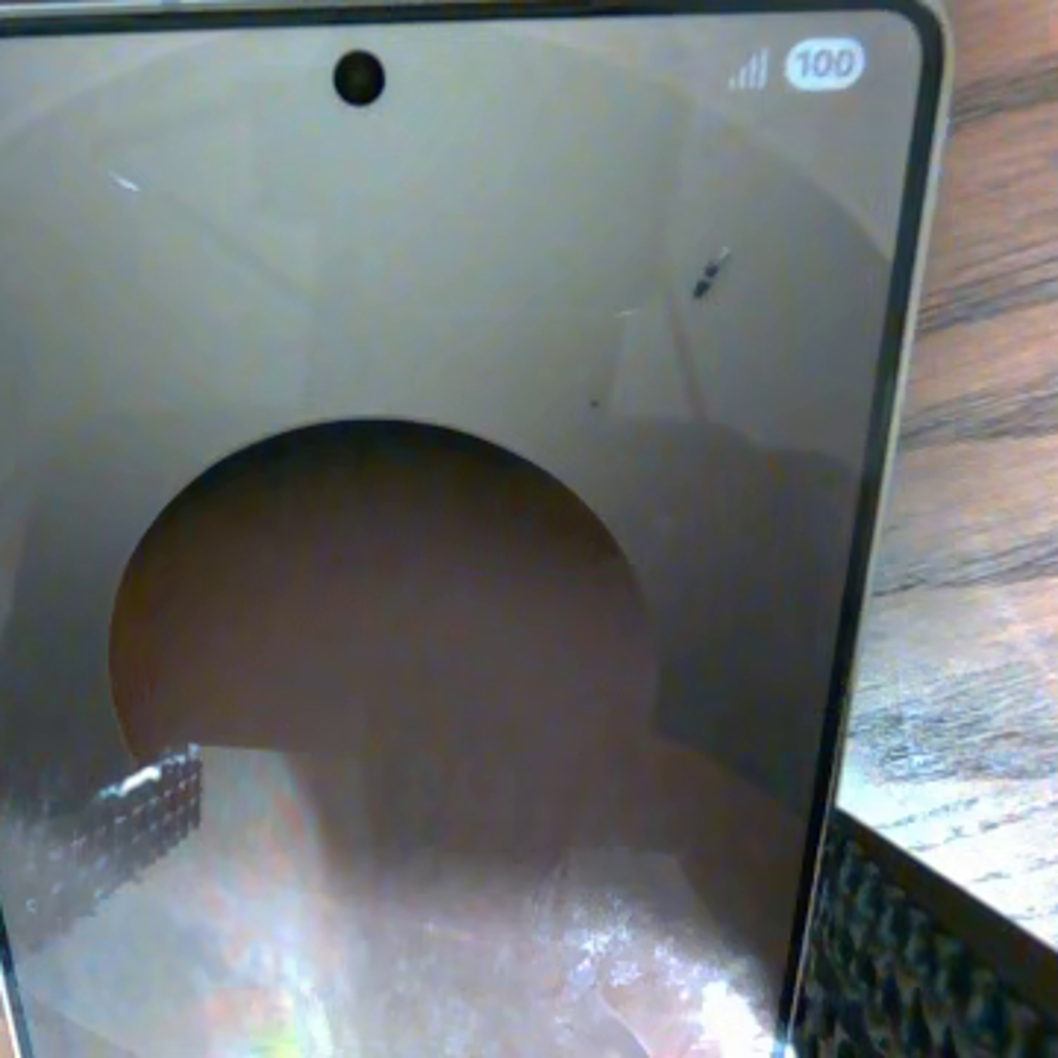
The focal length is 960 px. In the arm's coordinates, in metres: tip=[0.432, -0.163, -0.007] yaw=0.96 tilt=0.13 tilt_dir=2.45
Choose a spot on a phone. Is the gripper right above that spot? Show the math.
Phone: at (380, 307)
Spot straight below the gripper: (388, 868)
Error right in the picture ≈ 0.000 m
Error up in the picture ≈ 0.056 m
Picture right, in the arm's axes = (cos(yaw), sin(yaw)) = (cos(0.96), sin(0.96)) = (0.574, 0.819)
Picture up, in the arm's axes = (-sin(yaw), cos(yaw)) = (-0.819, 0.574)
Move = error right * picture right + error up * picture up = 0.000 * (0.574, 0.819) + 0.056 * (-0.819, 0.574) = (-0.046, 0.032) m
Target = tip + move = (0.432, -0.163) + (-0.046, 0.032) = (0.386, -0.131) m
Length of the move = sqrt((-0.046)^2 + 0.032^2) = 0.056 m
Lined up (within 0.02 m)? 0.056 >= 0.02, so no
